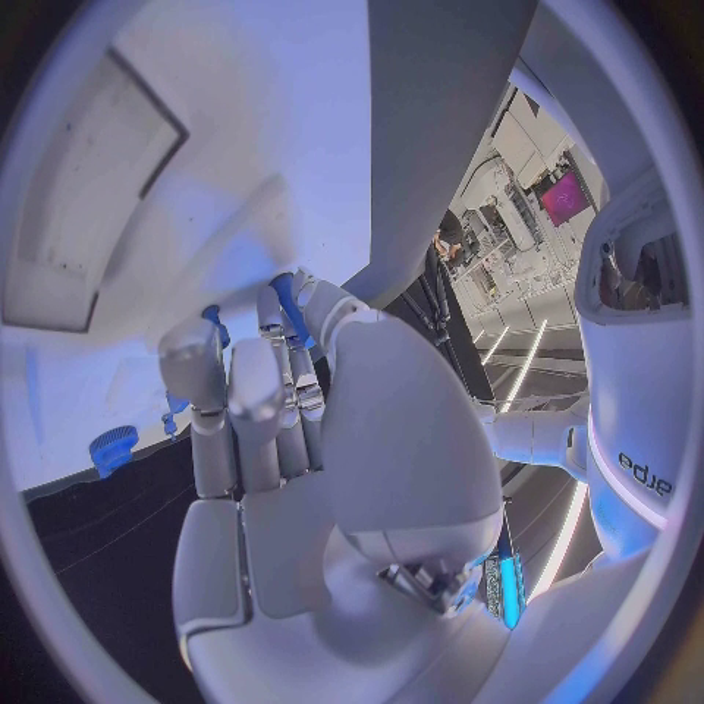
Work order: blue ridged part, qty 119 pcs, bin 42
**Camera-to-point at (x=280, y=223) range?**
9.4 centimeters.

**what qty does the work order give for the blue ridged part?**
The work order gives a quantity of 119 pcs.

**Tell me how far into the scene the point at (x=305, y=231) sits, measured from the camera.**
11.3 centimeters.

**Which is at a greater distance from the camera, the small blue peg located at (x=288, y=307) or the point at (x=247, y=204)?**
The small blue peg located at (x=288, y=307).

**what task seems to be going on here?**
It looks like small blue parts are being handled or fitted at a white surface.

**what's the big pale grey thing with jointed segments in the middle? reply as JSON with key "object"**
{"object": "robot hand"}

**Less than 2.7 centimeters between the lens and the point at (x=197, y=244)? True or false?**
False.

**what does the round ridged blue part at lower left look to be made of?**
It looks like it's made of plastic.

